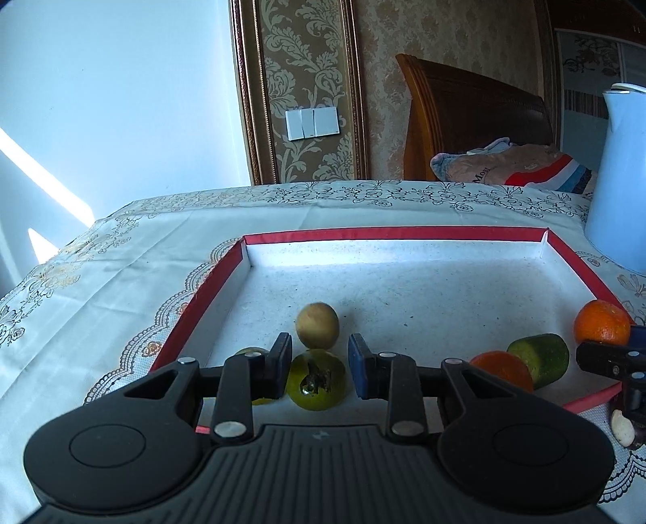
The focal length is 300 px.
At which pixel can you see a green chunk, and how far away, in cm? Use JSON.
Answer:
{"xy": [539, 361], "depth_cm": 12.9}

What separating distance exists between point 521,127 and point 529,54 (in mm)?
871

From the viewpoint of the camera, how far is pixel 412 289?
24.4 cm

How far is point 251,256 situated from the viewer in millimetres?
291

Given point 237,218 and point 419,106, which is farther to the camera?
point 419,106

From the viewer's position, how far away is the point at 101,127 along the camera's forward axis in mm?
584

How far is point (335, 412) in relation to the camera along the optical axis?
0.15 m

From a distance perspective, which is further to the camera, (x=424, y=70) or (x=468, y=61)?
(x=468, y=61)

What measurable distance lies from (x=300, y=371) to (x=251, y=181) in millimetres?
752

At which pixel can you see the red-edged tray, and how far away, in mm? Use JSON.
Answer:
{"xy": [388, 233], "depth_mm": 272}

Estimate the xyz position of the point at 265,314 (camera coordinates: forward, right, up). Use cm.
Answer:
(23.6, -4.2, -3.7)

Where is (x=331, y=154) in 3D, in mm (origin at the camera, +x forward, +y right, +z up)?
(919, 40, 362)

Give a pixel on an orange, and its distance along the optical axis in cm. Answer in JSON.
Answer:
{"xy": [503, 369], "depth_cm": 12.5}

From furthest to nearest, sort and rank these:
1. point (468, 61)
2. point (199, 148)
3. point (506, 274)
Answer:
point (468, 61)
point (199, 148)
point (506, 274)

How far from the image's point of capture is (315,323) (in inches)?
6.56

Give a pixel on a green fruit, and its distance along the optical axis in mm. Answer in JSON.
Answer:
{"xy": [316, 379], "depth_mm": 138}

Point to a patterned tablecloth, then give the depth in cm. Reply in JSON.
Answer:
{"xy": [121, 274], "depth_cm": 31.9}

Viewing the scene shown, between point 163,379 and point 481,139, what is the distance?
151.9 cm

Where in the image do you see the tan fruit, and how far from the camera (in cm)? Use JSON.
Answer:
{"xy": [317, 325], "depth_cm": 16.6}

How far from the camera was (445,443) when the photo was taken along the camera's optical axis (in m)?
0.05

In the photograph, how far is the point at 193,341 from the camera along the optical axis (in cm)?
19.1

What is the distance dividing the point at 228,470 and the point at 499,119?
1.79 meters

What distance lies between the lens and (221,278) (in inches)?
9.59
